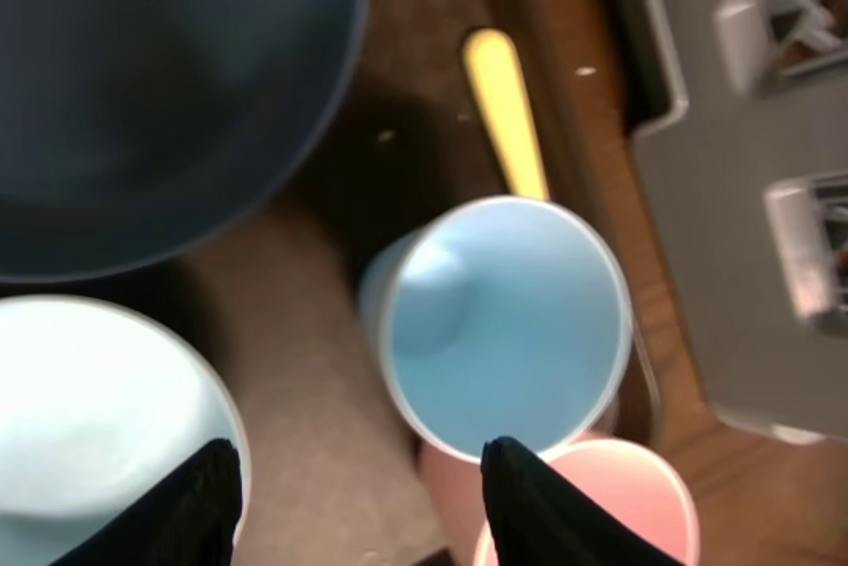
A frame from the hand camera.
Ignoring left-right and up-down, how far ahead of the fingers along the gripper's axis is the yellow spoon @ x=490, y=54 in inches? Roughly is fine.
7in
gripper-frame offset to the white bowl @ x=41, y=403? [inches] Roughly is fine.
left: 5in, down: 2in, forward: 3in
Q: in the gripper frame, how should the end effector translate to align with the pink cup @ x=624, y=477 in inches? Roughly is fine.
right: 4in, down: 2in
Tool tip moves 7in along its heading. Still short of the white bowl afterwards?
nope
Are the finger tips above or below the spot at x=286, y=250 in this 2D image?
below
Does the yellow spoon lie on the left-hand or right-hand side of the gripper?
right
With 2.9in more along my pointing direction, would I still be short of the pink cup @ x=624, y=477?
nope
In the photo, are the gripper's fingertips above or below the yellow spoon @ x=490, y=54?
below
